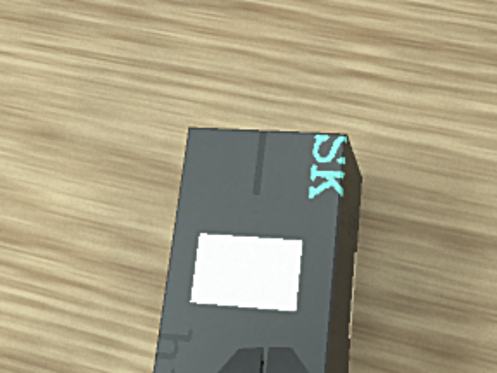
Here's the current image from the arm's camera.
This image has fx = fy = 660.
the box seen at 257,263 along-axis offset from the fingertips (centimeters): 3.6
gap fingertips pixel 458,121 (centimeters): 11.5
L/R offset from the fingertips to the box seen at 257,263 (centimeters; use signs: + is right): -0.4
